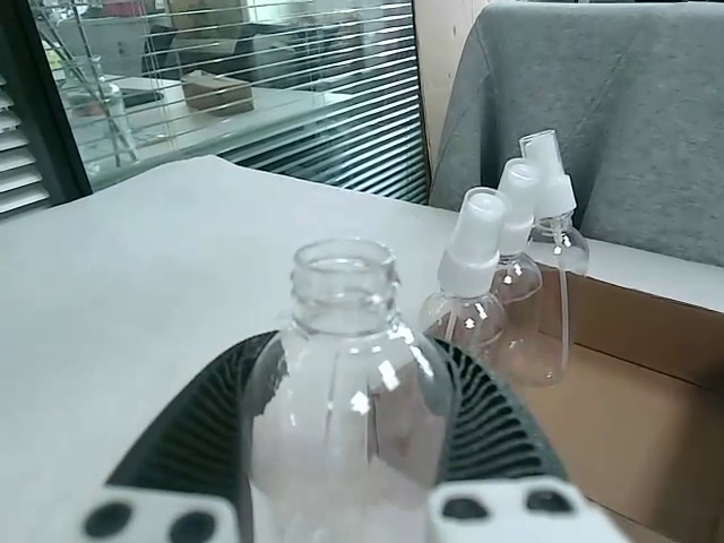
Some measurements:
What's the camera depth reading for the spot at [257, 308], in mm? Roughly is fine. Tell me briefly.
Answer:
The camera sees the spot at [257, 308] at a depth of 401 mm.
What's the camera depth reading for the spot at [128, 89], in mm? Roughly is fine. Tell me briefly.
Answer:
The camera sees the spot at [128, 89] at a depth of 675 mm.
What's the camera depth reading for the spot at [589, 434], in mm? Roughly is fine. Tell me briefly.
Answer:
The camera sees the spot at [589, 434] at a depth of 263 mm.
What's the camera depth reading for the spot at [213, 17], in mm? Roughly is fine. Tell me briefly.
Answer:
The camera sees the spot at [213, 17] at a depth of 743 mm.
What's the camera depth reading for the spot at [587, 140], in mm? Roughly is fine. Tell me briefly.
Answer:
The camera sees the spot at [587, 140] at a depth of 400 mm.
